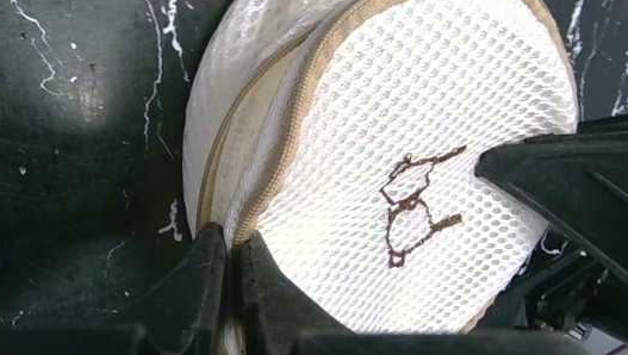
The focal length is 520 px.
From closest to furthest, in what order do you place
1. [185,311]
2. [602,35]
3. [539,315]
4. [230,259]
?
[185,311] → [230,259] → [602,35] → [539,315]

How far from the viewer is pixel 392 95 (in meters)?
0.162

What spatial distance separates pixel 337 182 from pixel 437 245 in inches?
2.60

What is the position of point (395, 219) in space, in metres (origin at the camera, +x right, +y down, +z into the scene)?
(0.028, 0.015, 0.192)

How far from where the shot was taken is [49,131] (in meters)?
0.136

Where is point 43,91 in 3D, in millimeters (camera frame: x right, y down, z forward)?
(-74, -24, 132)

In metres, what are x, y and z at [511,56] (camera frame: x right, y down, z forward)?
(0.065, -0.040, 0.181)

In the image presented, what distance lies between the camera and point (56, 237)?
0.484ft

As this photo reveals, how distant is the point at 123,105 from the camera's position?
0.148 metres

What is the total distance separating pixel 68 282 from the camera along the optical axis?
155 millimetres

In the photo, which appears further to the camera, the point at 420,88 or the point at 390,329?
the point at 390,329

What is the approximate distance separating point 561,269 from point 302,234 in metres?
0.323

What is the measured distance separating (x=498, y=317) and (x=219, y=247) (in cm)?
31.4

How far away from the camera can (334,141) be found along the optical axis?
15.6 cm

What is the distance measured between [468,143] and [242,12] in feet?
0.319

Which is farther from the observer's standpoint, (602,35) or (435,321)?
(602,35)

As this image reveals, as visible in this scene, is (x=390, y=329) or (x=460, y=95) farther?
(x=390, y=329)

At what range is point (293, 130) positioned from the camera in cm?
12.6

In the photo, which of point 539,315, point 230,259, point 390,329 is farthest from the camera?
point 539,315

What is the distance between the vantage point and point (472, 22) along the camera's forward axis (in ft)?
0.538

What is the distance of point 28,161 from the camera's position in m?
0.135

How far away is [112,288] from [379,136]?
10.2 cm

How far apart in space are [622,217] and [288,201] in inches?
5.17
